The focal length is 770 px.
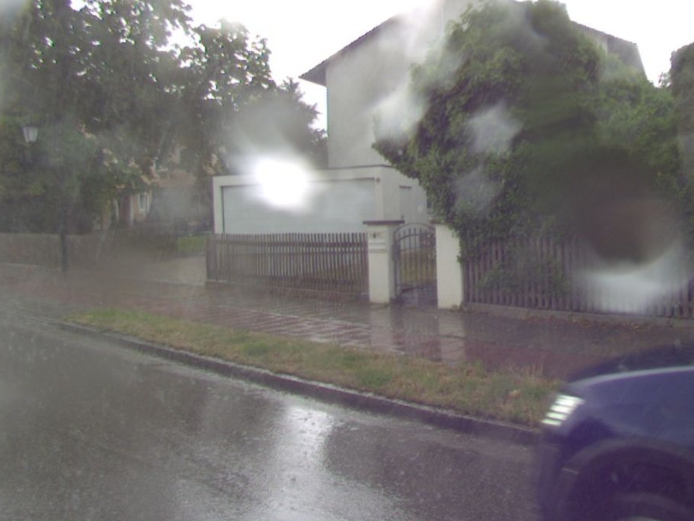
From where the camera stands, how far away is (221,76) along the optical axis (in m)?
27.3

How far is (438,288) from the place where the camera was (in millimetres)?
13572

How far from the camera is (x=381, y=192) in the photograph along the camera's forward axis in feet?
76.8

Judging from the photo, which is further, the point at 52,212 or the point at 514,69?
the point at 52,212

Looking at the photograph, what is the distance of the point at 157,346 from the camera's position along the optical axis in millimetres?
10343

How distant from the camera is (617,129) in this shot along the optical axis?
976 centimetres

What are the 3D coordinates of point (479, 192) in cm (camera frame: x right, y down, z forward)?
(190, -93, 1082)

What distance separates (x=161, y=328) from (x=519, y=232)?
208 inches

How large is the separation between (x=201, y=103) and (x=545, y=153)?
19299mm

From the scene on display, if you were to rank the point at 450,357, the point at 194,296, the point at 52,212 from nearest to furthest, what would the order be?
the point at 450,357 < the point at 194,296 < the point at 52,212

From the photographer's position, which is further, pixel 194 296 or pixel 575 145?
pixel 194 296

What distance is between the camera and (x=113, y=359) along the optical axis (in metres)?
9.67

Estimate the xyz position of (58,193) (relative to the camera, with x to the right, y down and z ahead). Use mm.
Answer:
(-9772, -2246, 27750)

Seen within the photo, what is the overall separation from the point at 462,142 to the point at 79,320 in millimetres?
6881

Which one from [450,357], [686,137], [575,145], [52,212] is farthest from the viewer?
[52,212]

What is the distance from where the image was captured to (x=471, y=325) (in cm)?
1111

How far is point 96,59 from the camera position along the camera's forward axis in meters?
27.0

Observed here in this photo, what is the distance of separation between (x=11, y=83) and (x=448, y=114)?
2384cm

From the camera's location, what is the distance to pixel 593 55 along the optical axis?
10.8 metres

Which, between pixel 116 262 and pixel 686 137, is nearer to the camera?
pixel 686 137

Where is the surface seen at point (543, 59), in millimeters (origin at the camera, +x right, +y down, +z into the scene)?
(2817, -2782, 10658)

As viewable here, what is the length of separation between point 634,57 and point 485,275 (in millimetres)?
3800

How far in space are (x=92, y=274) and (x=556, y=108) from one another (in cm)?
1562
